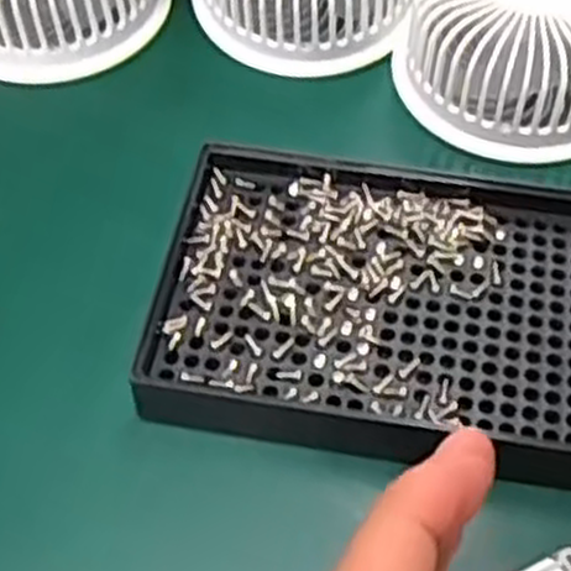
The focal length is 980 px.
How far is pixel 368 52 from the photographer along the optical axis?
0.360 meters

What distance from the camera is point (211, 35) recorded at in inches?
14.57

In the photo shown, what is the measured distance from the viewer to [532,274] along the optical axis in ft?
0.970

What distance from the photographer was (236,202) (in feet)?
1.023

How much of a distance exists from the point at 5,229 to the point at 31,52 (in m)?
0.068

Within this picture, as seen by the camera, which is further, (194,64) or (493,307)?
(194,64)

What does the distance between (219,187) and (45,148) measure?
7.2 cm

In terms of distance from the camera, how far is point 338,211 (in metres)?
0.309

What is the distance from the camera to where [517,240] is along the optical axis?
0.303m

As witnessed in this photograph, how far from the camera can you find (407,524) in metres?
0.171

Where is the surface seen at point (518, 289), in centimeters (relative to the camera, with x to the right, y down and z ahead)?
(7.0, 0.1, 29.3)

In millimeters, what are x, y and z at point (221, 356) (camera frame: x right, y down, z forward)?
(-18, 20, 283)

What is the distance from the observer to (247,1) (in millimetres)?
349

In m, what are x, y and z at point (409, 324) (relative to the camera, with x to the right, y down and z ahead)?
(0.037, 0.011, 0.287)

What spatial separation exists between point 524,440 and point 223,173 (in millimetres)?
128

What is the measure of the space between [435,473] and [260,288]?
12.3 centimetres

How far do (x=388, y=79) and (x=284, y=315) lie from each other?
0.393 feet

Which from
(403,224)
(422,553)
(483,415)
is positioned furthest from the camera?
(403,224)

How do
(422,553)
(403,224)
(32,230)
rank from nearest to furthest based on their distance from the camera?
(422,553) < (403,224) < (32,230)

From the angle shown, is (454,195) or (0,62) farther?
(0,62)

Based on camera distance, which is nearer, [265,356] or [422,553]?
[422,553]

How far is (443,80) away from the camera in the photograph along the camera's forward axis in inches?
13.24

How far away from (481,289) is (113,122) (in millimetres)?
145
